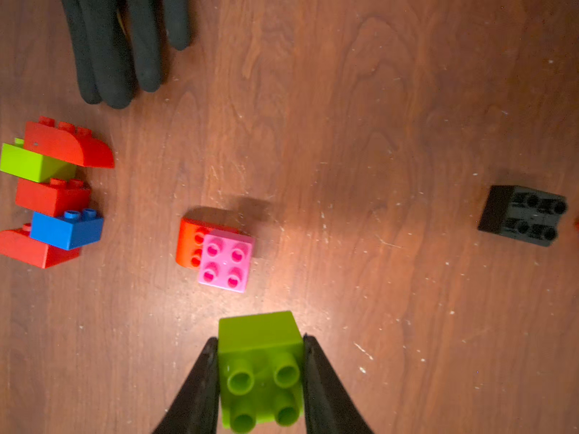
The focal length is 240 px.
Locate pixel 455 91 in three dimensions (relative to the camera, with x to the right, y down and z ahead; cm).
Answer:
(11.9, -8.6, 19.1)

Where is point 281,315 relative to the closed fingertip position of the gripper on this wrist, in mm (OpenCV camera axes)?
(6, -11, 6)

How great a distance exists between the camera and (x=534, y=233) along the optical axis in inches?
7.30

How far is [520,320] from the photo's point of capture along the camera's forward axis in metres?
0.213

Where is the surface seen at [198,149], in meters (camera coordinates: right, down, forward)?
(-0.073, -0.050, 0.185)

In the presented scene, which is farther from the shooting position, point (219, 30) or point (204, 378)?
point (219, 30)

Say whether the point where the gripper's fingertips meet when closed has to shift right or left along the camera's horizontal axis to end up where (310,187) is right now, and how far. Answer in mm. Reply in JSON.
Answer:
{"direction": "right", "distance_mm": 25}

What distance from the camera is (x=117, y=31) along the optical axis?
0.536 ft

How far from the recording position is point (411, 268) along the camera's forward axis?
7.98 inches

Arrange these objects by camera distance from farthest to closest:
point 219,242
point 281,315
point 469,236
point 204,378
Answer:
point 469,236 → point 219,242 → point 281,315 → point 204,378

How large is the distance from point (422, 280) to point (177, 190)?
0.206 m

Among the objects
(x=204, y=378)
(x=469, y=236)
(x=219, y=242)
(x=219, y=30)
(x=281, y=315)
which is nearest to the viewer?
(x=204, y=378)

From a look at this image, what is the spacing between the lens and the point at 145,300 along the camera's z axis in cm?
19.7

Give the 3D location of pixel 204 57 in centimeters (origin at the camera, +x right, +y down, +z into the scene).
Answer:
(-6.5, -11.4, 17.8)

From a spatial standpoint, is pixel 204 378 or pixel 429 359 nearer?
pixel 204 378

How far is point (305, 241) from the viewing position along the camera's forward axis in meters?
0.197

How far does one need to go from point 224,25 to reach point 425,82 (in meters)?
0.154

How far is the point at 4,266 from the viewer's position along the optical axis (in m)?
0.189

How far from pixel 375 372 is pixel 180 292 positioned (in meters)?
0.173

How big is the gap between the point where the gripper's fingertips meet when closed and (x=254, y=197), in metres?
0.117

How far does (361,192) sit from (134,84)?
0.194 metres

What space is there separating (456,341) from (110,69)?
0.323 meters

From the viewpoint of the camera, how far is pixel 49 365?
200mm

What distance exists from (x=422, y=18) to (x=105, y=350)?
354 mm

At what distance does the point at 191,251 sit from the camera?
176mm

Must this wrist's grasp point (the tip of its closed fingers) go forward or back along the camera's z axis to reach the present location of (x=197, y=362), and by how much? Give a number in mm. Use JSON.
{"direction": "back", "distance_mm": 22}

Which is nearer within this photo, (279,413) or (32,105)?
(279,413)
